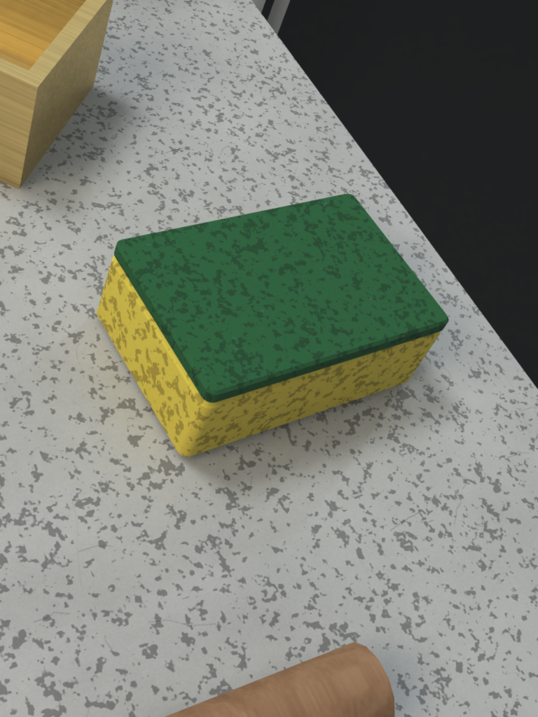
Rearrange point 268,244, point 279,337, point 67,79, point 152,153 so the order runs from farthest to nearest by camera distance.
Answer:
point 152,153 → point 67,79 → point 268,244 → point 279,337

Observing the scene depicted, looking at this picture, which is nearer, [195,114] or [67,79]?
[67,79]

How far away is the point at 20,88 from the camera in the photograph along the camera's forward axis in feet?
1.168

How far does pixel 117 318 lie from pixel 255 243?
53mm

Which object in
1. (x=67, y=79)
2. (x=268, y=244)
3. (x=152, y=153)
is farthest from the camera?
(x=152, y=153)

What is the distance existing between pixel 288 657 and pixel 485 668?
6.4 cm

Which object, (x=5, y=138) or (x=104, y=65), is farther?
(x=104, y=65)

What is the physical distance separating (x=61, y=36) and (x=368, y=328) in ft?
0.499

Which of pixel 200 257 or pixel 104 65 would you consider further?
pixel 104 65

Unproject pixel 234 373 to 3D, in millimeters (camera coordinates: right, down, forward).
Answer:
(-10, 5, 317)

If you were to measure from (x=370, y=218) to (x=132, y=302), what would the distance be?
9.8cm

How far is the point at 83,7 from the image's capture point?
0.390m

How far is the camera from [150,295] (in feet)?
1.070

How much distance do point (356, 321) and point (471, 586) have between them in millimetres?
94

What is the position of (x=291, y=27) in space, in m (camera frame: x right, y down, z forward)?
(0.045, -0.669, 2.131)

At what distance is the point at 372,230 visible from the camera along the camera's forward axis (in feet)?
1.242

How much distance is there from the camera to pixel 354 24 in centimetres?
221.4

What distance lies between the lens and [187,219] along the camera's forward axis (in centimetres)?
40.6

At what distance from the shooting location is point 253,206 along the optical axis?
1.389 feet

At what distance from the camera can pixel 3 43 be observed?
42.8cm

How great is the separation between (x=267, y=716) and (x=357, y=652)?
0.034 metres

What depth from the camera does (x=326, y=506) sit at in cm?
34.3

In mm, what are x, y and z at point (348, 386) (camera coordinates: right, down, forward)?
(27, 9, 359)
